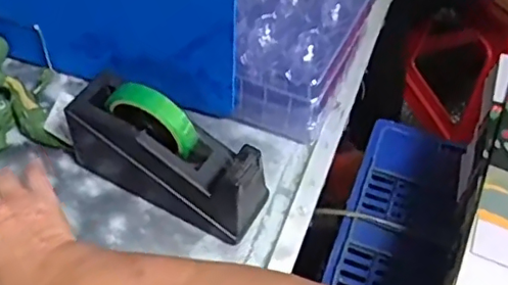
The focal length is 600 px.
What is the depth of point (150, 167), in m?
0.583
